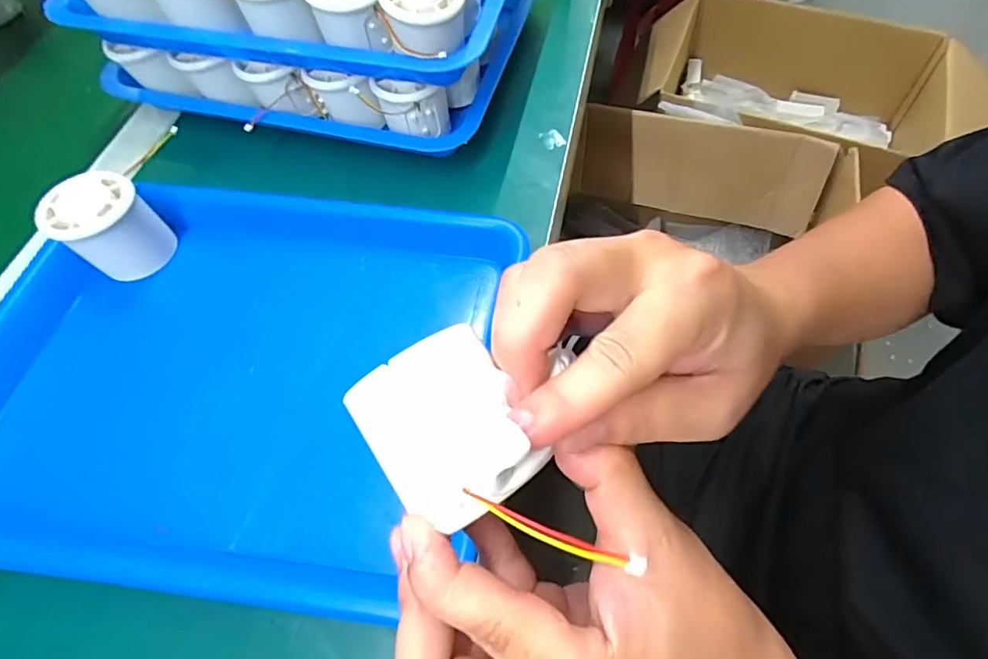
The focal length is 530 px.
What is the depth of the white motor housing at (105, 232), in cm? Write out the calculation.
Edge pixels: (53, 187), (170, 260)
Actual size ≈ 9.6 cm
Size in the image = √((170 − 53)² + (260 − 187)²) = 138 px
Depth = focal length × actual size / size in the image = 530 × 9.6 / 138 = 36.9 cm
